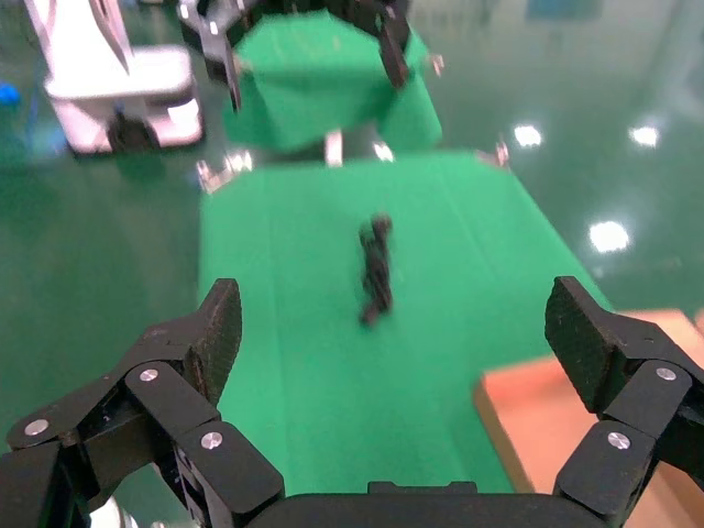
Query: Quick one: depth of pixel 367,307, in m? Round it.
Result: 0.61 m
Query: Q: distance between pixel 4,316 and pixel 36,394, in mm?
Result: 260 mm
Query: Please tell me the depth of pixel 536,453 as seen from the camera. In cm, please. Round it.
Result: 52 cm
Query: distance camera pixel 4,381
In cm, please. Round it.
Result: 108 cm
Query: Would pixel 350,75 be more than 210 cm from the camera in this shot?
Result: no
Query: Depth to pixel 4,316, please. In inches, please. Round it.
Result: 47 in
